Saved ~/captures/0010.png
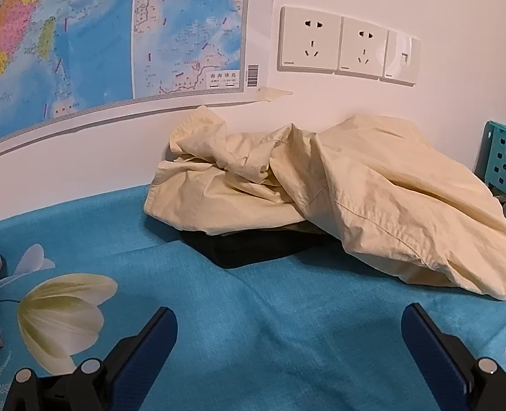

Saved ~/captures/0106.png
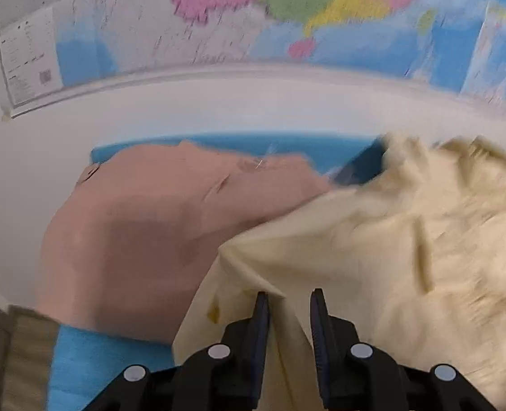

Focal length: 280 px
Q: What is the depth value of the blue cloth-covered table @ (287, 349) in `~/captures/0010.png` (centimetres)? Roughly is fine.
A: 20 cm
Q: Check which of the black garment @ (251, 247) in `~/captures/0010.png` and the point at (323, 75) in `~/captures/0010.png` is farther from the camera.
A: the point at (323, 75) in `~/captures/0010.png`
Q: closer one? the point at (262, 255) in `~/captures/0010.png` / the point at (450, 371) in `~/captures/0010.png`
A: the point at (450, 371) in `~/captures/0010.png`
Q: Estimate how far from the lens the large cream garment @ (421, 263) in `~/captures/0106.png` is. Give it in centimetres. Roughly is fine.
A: 24 cm
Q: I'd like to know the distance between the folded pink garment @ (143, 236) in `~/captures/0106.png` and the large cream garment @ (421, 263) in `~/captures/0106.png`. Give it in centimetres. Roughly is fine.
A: 29 cm
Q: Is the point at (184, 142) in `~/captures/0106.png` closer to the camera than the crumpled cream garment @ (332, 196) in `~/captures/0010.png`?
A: no
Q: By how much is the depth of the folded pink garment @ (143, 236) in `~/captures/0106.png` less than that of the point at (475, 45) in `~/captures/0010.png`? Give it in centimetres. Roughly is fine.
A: 12 cm
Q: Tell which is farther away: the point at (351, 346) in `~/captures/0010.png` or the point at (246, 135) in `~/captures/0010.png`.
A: the point at (246, 135) in `~/captures/0010.png`
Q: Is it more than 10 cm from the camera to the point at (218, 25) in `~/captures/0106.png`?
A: yes
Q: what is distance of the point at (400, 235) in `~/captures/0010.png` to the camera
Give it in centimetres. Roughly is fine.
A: 20 cm
